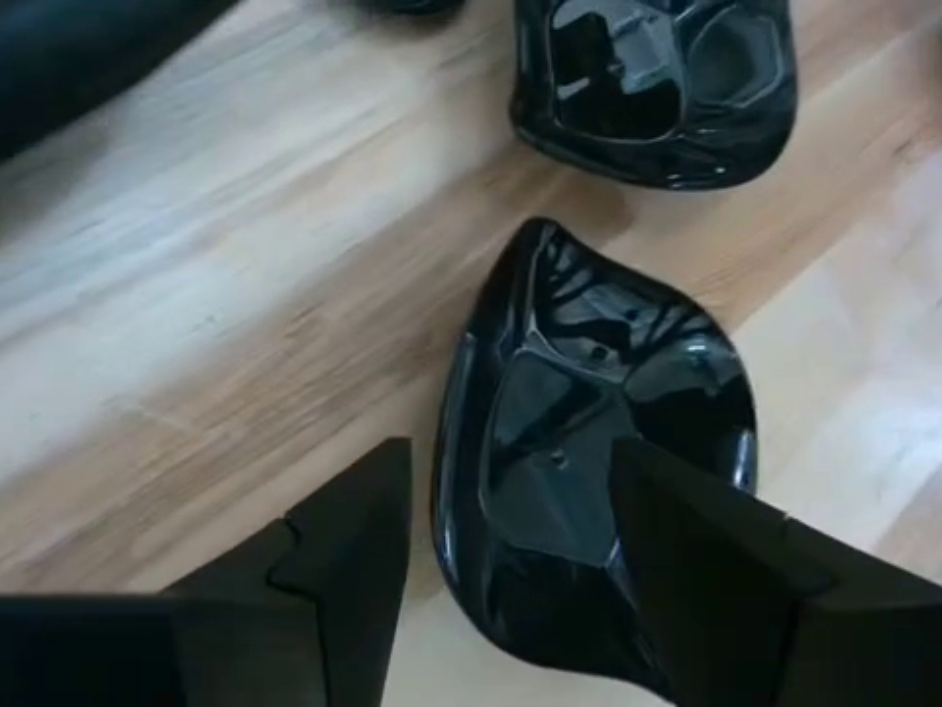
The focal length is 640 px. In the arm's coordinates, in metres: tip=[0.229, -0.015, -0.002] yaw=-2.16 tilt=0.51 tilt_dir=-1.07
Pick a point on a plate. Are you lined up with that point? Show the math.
Plate: pixel (589, 425)
Going straight down, the gripper lands at: (471, 461)
Offset right in the image ~ 0.028 m
Offset up in the image ~ 0.008 m
Image right, in the arm's axes = (cos(yaw), sin(yaw)) = (cos(-2.16), sin(-2.16)) = (-0.556, -0.831)
Image up, in the arm's axes = (-sin(yaw), cos(yaw)) = (0.831, -0.556)
Move = offset right * image right + offset up * image up = 0.028 * (-0.556, -0.831) + 0.008 * (0.831, -0.556) = (-0.009, -0.028) m
Target = tip + move = (0.229, -0.015) + (-0.009, -0.028) = (0.220, -0.043) m
Length of the move = sqrt((-0.009)**2 + (-0.028)**2) = 0.029 m
Lined up (within 0.02 m)? 0.029 >= 0.02, so no
